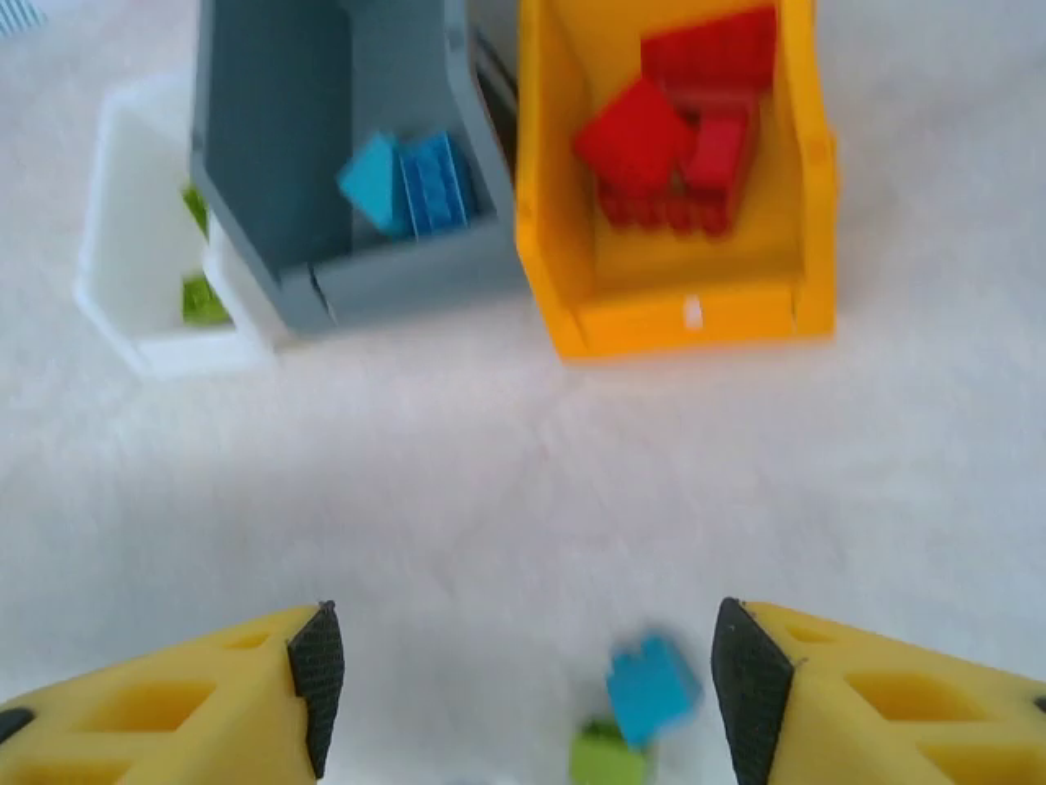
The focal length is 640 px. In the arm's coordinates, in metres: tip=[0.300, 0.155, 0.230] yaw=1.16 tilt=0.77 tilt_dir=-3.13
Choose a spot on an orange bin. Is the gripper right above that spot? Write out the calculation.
Orange bin: pixel (670, 311)
Where the gripper would land: (704, 572)
Error right in the image ≈ -0.001 m
Error up in the image ≈ 0.110 m
Image right, in the arm's axes = (cos(yaw), sin(yaw)) = (cos(1.16), sin(1.16)) = (0.399, 0.917)
Image up, in the arm's axes = (-sin(yaw), cos(yaw)) = (-0.917, 0.399)
Move = error right × image right + error up × image up = -0.001 × (0.399, 0.917) + 0.110 × (-0.917, 0.399) = (-0.101, 0.043) m
New position = tip + move = (0.300, 0.155) + (-0.101, 0.043) = (0.199, 0.198) m
Distance to move = √((-0.101)² + 0.043²) = 0.110 m
Lined up (within 0.02 m)? 0.110 ≥ 0.02, so no
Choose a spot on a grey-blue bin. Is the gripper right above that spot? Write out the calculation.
Grey-blue bin: pixel (278, 148)
Where the gripper would land: (704, 572)
Error right in the image ≈ -0.202 m
Error up in the image ≈ 0.226 m
Image right, in the arm's axes = (cos(yaw), sin(yaw)) = (cos(1.16), sin(1.16)) = (0.399, 0.917)
Image up, in the arm's axes = (-sin(yaw), cos(yaw)) = (-0.917, 0.399)
Move = error right × image right + error up × image up = -0.202 × (0.399, 0.917) + 0.226 × (-0.917, 0.399) = (-0.288, -0.095) m
New position = tip + move = (0.300, 0.155) + (-0.288, -0.095) = (0.012, 0.060) m
Distance to move = √((-0.288)² + (-0.095)²) = 0.303 m
Lined up (within 0.02 m)? 0.303 ≥ 0.02, so no
